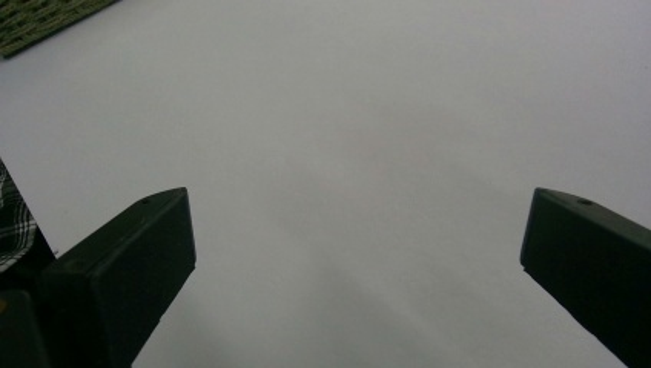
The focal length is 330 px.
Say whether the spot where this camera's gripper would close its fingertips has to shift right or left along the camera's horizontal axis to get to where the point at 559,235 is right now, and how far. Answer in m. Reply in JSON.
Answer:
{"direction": "right", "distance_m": 0.047}

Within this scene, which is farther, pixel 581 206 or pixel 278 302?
pixel 278 302

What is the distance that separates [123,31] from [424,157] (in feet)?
1.04

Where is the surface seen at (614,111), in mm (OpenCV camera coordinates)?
(195, -49, 222)

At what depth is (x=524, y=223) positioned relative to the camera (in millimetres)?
193

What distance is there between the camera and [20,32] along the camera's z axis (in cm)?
32.1

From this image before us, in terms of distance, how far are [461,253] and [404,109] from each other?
0.11 m

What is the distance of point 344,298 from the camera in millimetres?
184

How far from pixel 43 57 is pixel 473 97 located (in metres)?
0.39

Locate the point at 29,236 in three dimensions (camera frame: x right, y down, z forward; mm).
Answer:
(-267, 48, 300)

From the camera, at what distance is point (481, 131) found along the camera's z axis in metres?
0.23

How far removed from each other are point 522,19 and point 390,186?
7.71 inches

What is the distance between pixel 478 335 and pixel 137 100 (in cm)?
29.8

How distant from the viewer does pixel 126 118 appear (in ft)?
0.88

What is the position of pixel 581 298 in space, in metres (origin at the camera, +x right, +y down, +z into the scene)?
(0.058, 0.026, 0.075)

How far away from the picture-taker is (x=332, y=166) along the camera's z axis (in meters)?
0.23

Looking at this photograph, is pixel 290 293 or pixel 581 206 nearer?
pixel 581 206

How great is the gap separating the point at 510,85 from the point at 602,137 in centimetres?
6.7

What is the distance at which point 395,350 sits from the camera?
169 millimetres

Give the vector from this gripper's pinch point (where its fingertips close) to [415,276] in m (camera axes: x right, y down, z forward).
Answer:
(0.041, 0.045, 0.073)

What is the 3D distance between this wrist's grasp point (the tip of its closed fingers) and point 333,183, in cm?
10.8

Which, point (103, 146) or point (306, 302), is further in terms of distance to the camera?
point (103, 146)

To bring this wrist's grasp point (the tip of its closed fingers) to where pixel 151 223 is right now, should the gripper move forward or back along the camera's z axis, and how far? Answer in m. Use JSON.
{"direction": "back", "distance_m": 0.040}

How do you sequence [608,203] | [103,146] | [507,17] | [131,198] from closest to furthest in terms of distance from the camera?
[608,203] → [131,198] → [103,146] → [507,17]

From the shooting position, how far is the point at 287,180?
0.23 meters

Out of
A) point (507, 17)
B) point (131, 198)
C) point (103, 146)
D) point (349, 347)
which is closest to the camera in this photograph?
point (349, 347)

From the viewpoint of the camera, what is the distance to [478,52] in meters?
0.26
